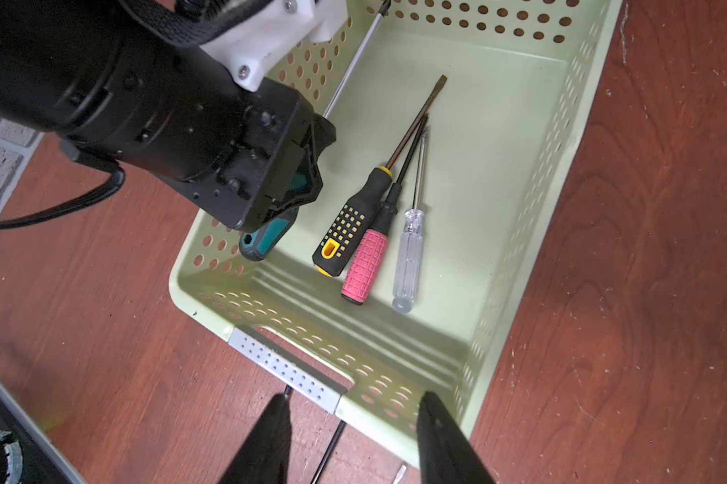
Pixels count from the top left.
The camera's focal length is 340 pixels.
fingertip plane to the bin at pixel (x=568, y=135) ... 12 cm
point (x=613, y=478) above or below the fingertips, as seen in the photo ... below
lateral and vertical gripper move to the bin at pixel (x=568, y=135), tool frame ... right 11 cm / up 5 cm
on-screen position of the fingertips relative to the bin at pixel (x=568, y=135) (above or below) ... below
